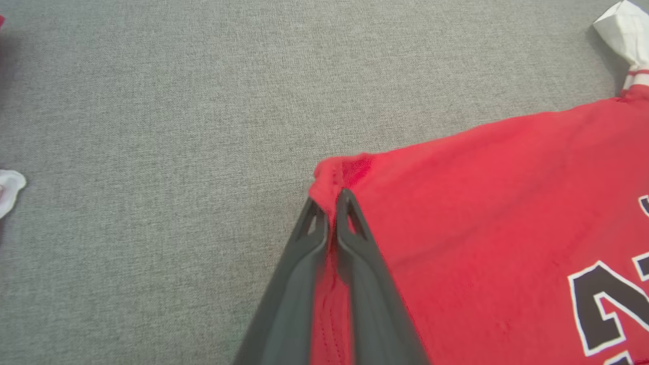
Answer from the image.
**How big is the depth gap between the surface at (326,30) and the surface at (244,213) (centimetres)? No need to be exact. Return JSON.**
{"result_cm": 5}

**Please report the distance between the lens and the surface at (196,116). I need it in centimetres. No need to be exact. Return JSON.**
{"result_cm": 17}

**In this picture, how far from the camera is the surface at (567,280) (centimetres)? No need to be exact. Return JSON.**
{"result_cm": 16}

**As seen in the photo, which lies farther from the camera: the surface at (609,47) or the surface at (230,310)? Return JSON.**
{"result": "surface at (609,47)"}

**Need depth of the surface at (139,308) from the camera. I need it in centimetres. No need to be exact. Return JSON.**
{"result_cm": 13}

